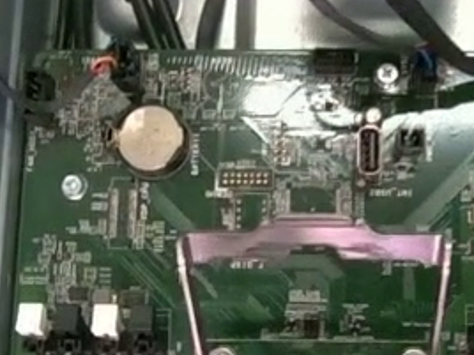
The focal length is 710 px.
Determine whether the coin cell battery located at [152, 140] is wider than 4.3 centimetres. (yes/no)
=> no
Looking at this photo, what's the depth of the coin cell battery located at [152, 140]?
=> 208 millimetres
